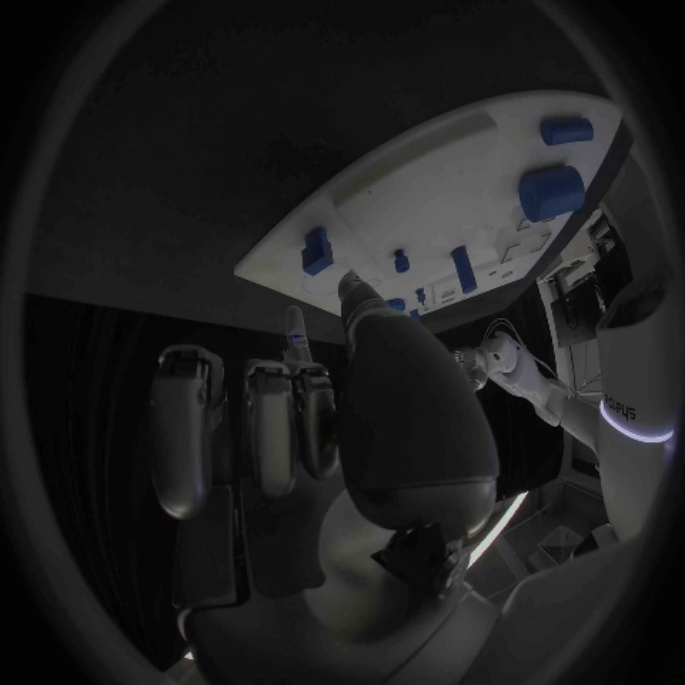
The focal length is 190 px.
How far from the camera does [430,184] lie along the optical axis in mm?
100

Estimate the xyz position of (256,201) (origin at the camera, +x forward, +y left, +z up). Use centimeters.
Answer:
(11.7, 5.8, 8.0)

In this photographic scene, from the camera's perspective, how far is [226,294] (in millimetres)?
208

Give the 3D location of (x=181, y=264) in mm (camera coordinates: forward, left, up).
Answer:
(143, 149, 59)

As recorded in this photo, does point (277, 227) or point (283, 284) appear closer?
point (277, 227)

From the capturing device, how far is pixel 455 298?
34.2 centimetres

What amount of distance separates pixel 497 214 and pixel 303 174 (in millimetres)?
190

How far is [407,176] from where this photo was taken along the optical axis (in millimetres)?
95

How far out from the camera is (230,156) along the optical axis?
0.270 feet

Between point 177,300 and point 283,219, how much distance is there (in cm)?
16.7

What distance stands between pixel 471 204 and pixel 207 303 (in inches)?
11.56

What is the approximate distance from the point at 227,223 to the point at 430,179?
0.147 m

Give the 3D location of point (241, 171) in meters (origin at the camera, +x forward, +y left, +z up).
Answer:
(0.094, 0.060, 0.085)

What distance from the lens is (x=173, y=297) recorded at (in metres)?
0.179

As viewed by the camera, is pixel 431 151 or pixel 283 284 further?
pixel 283 284

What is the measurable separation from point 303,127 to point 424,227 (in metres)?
0.109

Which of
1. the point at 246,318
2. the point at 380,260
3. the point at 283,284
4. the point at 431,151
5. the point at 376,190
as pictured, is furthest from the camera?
the point at 246,318

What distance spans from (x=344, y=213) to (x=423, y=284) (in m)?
0.205

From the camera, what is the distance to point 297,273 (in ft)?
0.643

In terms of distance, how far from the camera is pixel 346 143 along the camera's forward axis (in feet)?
0.304

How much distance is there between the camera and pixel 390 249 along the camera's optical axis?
0.528 feet

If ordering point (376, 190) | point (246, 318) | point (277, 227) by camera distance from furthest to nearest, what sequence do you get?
point (246, 318) > point (277, 227) > point (376, 190)

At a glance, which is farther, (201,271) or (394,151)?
(201,271)
